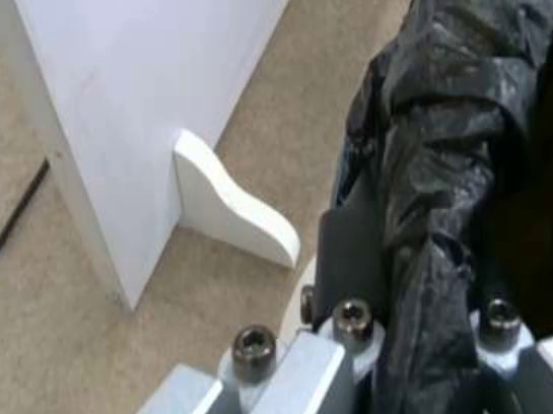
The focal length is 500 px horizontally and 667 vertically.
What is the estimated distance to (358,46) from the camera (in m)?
0.754

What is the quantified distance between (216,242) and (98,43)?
0.266 meters

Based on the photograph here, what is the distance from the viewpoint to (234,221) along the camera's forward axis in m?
0.560

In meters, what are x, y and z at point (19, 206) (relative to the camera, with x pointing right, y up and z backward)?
(-0.289, 0.001, -0.613)

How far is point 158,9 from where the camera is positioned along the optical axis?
422 mm

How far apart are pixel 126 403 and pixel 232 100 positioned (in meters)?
0.295

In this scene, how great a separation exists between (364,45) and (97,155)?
1.548 ft

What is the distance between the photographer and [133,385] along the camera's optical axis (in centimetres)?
52.5

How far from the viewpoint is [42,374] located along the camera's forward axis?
1.735 ft

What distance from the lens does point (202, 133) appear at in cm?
57.7

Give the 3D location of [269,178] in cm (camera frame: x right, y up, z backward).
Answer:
(-0.6, 2.8, -64.1)

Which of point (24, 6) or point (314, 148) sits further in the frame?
point (314, 148)

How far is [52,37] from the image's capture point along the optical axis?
321 millimetres

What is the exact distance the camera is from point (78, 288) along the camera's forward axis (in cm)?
57.0

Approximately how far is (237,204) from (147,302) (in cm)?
12.6

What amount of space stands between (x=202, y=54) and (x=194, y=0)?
0.175 ft

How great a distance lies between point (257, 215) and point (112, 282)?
153 mm

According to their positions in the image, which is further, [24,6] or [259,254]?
[259,254]

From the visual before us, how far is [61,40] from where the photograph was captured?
32.9 centimetres

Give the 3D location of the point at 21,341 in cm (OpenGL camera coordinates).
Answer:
(-25.4, -10.2, -54.4)
